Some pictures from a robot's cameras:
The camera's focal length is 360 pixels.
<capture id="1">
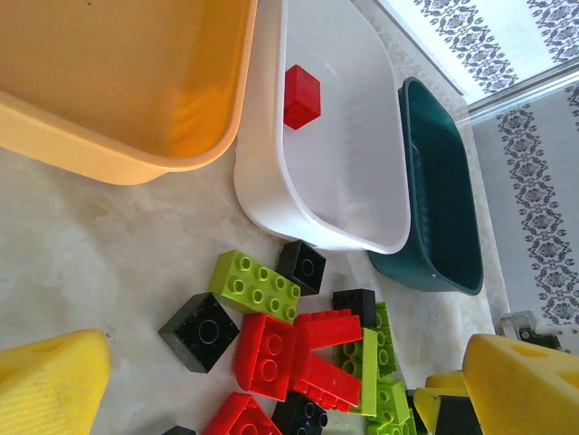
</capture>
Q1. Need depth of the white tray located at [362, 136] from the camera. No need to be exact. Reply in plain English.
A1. 0.37m.

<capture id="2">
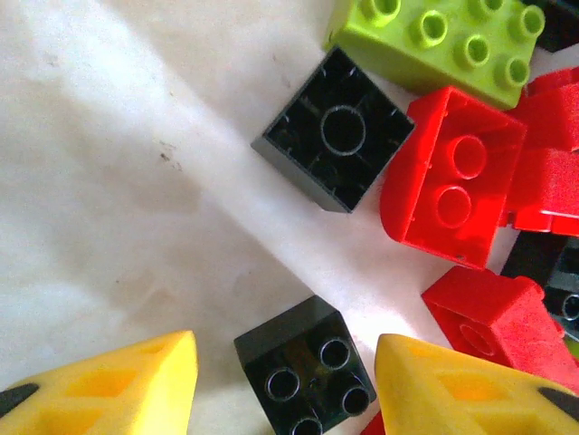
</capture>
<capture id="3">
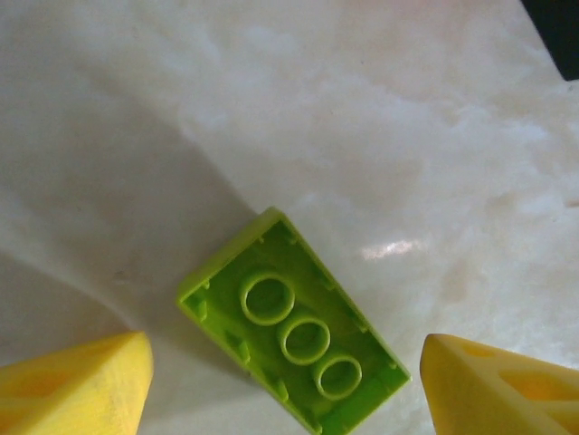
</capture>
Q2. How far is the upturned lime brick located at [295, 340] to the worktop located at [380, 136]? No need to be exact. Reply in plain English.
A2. roughly 0.06m

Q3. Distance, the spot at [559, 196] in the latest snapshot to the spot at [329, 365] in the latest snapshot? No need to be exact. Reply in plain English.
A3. About 0.10m.

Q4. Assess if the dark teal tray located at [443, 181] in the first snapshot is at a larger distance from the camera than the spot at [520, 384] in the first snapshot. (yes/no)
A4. yes

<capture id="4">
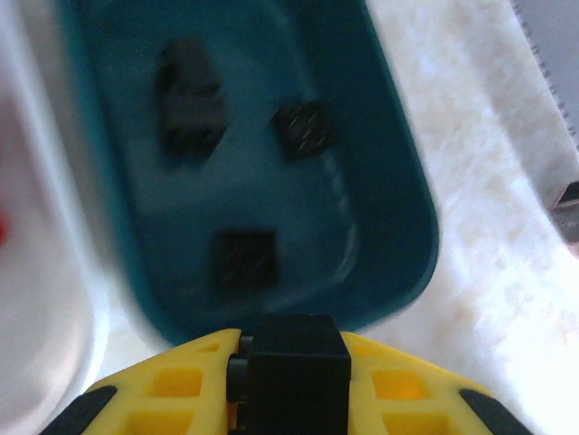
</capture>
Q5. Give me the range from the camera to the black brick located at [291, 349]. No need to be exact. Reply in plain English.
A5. Around 0.06m.

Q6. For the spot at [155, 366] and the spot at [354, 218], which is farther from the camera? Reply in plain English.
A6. The spot at [354, 218], by depth.

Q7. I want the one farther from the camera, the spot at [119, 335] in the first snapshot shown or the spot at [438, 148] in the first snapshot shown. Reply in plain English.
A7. The spot at [438, 148] in the first snapshot shown, by depth.

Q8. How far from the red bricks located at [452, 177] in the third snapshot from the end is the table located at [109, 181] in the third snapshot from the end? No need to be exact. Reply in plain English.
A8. Around 0.10m, point to point.

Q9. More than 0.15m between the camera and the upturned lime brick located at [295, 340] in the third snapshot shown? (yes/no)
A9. no

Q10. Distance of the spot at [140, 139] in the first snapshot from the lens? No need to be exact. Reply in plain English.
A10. Depth: 0.22m.

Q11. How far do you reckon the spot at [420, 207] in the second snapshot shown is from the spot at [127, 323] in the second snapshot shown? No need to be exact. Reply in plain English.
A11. My estimate is 0.09m.

